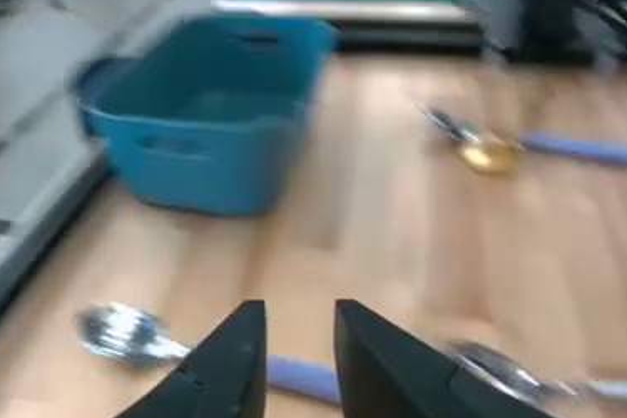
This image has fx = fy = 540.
Determine whether the handle seen at (616, 154) is within 7.1 in of the end-effector fingertips.
A) Yes
B) No
-> B)
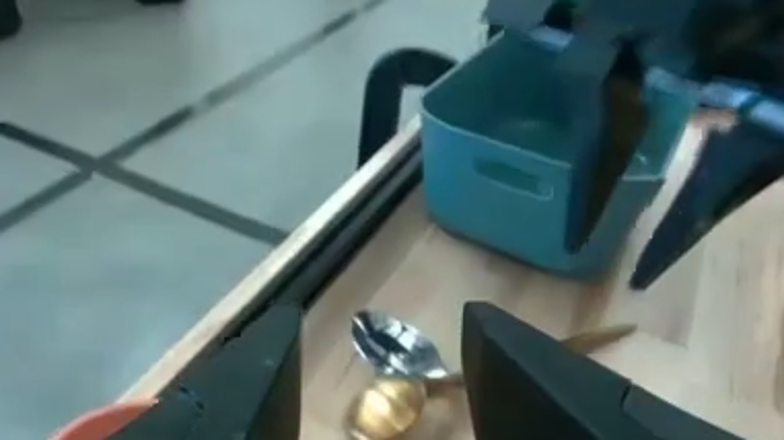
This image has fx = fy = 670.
Determine whether the gold spoon seen at (385, 412) is within 16 in of the end-effector fingertips.
A) Yes
B) No
-> A)
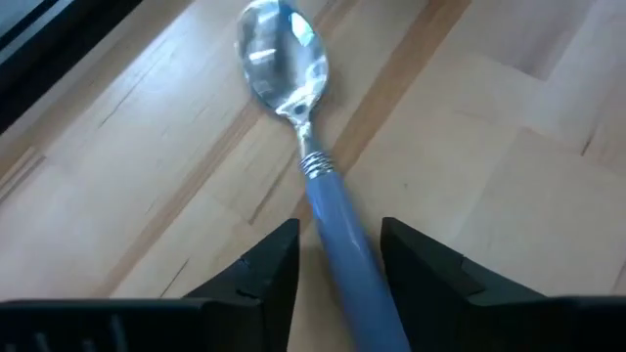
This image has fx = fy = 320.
Determine whether the handle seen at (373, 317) is within 0.6 in of the end-effector fingertips.
A) No
B) Yes
-> A)
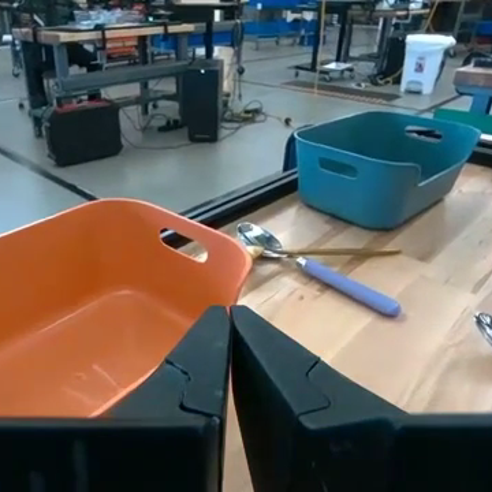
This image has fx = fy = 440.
Determine whether the handle seen at (371, 298) is within 6 in of the end-effector fingertips.
A) No
B) Yes
-> A)
